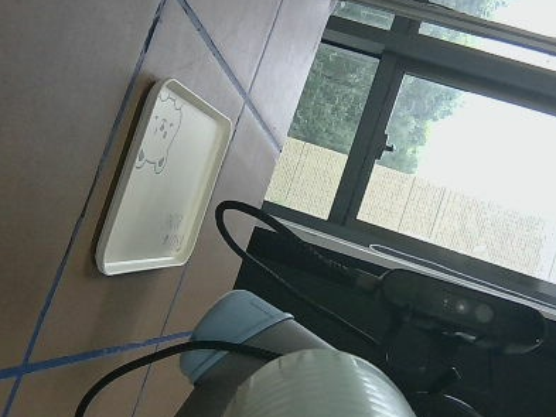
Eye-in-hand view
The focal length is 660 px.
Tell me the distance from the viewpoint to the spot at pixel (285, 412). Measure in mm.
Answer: The depth is 157 mm.
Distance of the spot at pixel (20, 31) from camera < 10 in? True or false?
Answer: false
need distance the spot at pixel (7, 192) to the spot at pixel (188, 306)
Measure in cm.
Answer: It comes to 63.7 cm.
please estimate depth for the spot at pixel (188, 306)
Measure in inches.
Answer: Roughly 43.7 in.
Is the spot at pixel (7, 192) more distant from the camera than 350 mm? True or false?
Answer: true
